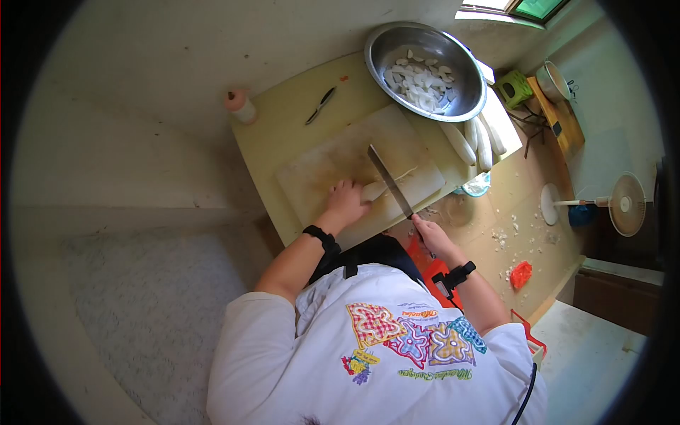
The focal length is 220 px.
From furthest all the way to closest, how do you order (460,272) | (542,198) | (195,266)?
(542,198)
(195,266)
(460,272)

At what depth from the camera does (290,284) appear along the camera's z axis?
0.372 meters

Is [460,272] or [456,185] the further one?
[456,185]

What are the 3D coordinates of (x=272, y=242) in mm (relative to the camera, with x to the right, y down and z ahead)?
(-371, 166, 1171)

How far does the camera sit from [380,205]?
588mm

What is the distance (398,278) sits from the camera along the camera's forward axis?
0.384 metres

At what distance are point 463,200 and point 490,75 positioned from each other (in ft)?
3.189

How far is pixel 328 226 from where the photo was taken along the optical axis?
0.483 m

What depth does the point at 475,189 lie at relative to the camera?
1.166m

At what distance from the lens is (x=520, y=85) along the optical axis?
1.118 m

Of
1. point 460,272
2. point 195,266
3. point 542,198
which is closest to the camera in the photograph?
point 460,272

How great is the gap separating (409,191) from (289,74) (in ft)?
1.802

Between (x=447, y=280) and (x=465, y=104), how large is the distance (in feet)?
1.890

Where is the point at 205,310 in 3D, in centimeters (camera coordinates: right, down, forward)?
(-39.3, 28.9, 50.4)

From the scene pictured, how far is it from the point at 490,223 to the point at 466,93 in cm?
122.5

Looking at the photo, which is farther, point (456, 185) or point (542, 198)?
point (542, 198)

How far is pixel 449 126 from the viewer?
0.603 m

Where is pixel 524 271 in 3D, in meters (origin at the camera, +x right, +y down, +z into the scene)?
(1.658, 0.521, 1.351)

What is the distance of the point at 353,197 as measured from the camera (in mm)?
524

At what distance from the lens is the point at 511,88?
1.206 meters

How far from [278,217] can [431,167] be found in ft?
1.582

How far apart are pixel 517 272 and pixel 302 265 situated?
1943 mm

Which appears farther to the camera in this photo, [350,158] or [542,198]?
[542,198]
